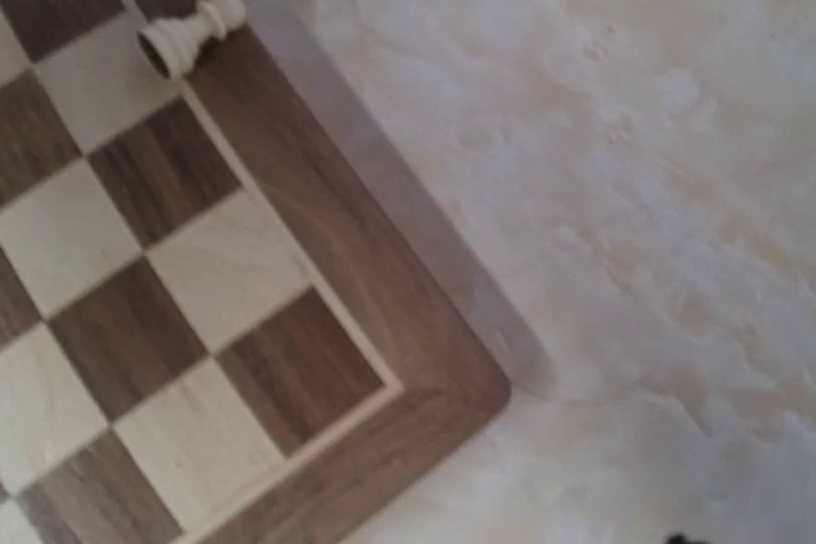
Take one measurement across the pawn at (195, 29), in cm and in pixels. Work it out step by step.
Real size ≈ 2.8 cm
Endpoints: (150, 60), (240, 0)
Apparent size = √((240 - 150)² + (60 - 0)²) = 108 px
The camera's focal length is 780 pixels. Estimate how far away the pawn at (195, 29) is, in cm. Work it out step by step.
Distance = focal length × real size / apparent size = 780 × 2.8 / 108 = 20.2 cm
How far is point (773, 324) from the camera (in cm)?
23.7
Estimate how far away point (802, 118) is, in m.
0.261
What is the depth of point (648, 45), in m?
0.257
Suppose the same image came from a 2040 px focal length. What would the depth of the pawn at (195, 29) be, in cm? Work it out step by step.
Distance = focal length × real size / apparent size = 2040 × 2.8 / 108 = 52.9 cm
